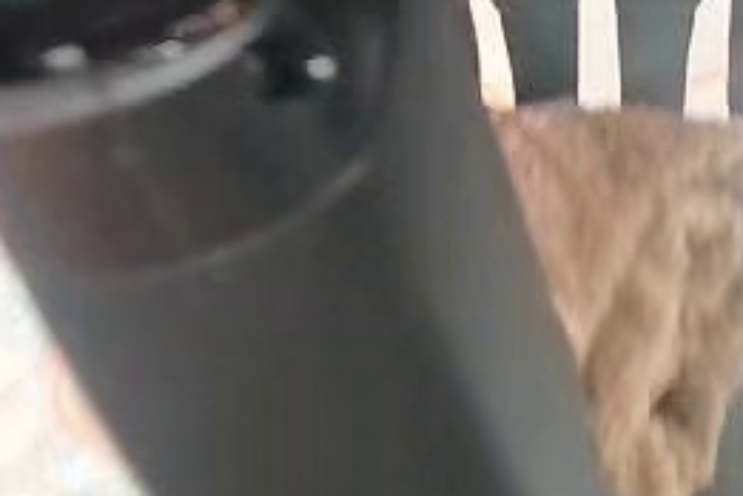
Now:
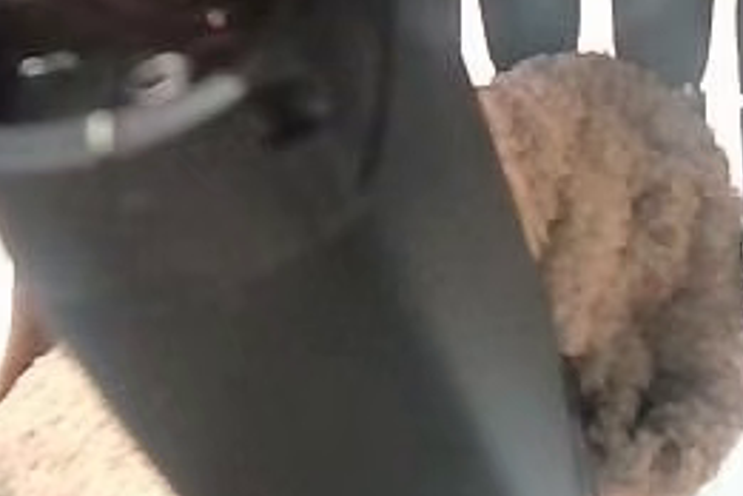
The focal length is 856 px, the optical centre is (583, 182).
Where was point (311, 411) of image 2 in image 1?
on the gripper
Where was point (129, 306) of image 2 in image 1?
on the gripper
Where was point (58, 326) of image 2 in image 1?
on the gripper
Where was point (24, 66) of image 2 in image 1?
on the gripper
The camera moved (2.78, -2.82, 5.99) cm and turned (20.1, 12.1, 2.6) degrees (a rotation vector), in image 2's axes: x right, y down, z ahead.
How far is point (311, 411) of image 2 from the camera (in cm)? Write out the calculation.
Same point in image 1: it moves with the camera, so can't triangulate
Depth by eye ≈ 6.8 cm
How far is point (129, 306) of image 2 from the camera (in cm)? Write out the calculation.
Same point in image 1: it moves with the camera, so can't triangulate
Depth by eye ≈ 6.1 cm
